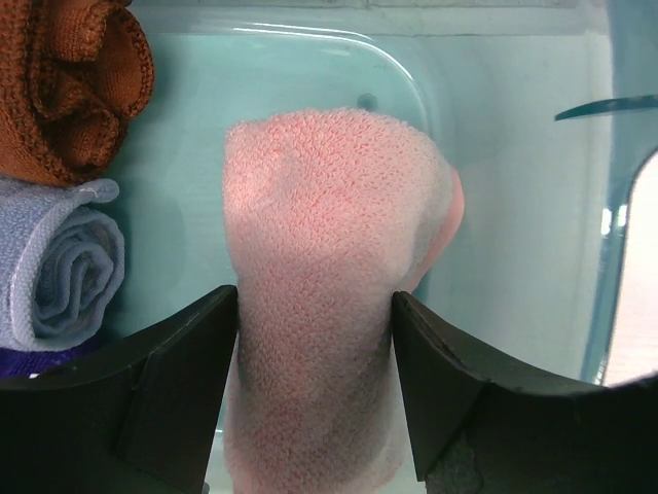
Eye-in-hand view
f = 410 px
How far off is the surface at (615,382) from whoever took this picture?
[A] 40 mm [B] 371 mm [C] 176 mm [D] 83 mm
[C] 176 mm

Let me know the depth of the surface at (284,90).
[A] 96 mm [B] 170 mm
[B] 170 mm

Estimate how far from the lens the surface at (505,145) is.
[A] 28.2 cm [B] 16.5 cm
[B] 16.5 cm

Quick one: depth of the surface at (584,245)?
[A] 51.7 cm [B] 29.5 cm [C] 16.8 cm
[C] 16.8 cm

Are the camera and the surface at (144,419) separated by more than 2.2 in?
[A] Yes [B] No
[A] Yes

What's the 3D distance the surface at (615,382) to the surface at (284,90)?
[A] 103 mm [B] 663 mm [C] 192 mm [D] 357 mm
[C] 192 mm

